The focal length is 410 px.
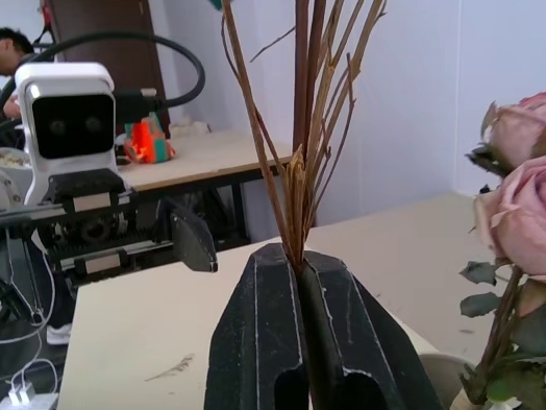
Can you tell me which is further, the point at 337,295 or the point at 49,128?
the point at 49,128

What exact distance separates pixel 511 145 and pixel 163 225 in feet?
0.590

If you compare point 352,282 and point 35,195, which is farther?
point 35,195

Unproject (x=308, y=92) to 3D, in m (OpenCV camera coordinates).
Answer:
(0.007, -0.022, 0.084)

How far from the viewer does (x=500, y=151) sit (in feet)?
0.620

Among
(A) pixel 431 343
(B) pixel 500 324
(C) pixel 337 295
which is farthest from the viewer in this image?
(A) pixel 431 343

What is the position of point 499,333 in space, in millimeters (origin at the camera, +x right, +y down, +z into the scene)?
(112, 64, 204)

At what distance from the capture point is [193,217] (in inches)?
8.60

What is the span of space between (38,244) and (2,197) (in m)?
0.105

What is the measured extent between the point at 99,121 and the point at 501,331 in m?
0.235

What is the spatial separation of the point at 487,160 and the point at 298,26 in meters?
0.151

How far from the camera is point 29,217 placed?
7.81 inches

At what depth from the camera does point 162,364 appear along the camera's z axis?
0.469m

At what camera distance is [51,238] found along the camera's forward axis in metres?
0.214

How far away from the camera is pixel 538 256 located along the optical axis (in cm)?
15.5

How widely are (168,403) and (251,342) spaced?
0.408 meters

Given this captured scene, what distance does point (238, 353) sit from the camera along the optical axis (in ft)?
0.199

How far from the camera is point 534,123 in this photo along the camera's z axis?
176mm

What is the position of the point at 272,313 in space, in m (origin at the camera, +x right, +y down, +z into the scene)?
(0.000, 0.018, 0.066)

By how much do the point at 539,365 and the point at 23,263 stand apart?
9.43 inches

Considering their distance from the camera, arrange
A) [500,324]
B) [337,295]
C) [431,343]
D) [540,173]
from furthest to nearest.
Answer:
[431,343] → [500,324] → [540,173] → [337,295]

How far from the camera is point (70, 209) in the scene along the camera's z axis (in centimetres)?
20.9

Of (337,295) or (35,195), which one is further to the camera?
(35,195)
